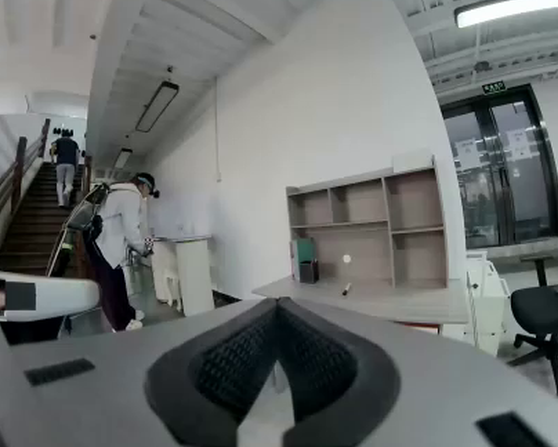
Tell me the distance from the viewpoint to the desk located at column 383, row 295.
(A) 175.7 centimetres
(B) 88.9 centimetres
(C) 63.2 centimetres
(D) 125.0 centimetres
B
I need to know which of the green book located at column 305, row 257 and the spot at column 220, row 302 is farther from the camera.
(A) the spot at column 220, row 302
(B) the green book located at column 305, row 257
A
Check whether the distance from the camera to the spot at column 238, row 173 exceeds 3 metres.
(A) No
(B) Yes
A
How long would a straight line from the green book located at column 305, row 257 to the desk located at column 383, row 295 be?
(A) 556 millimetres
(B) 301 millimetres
A
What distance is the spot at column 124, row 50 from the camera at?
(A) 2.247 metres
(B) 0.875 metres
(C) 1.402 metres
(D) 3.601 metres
C
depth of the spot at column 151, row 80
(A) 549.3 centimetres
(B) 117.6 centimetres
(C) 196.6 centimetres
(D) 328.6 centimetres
C
